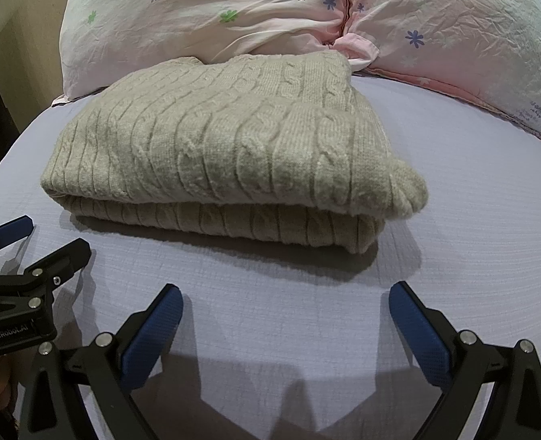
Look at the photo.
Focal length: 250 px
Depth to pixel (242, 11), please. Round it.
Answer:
About 23 cm
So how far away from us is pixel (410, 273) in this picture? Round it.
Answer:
About 12 cm
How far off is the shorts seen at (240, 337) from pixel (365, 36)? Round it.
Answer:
Not in view
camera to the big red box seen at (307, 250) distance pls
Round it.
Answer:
No big red box in view
